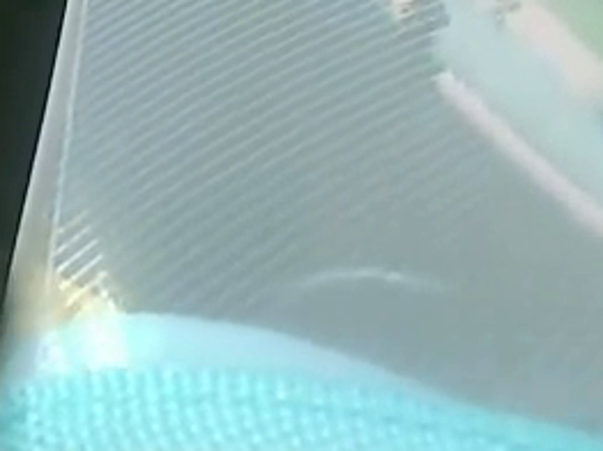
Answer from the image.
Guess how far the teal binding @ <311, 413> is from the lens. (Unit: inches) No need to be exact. It's 4 inches away.
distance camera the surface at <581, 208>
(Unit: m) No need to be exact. Close to 0.21 meters.
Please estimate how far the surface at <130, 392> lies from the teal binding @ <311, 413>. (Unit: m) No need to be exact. My estimate is 0.02 meters.
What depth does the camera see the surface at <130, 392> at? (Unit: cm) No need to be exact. It's roughly 10 centimeters from the lens.
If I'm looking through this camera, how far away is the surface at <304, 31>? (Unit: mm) 192 millimeters or so.
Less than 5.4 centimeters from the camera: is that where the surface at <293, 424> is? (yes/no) No
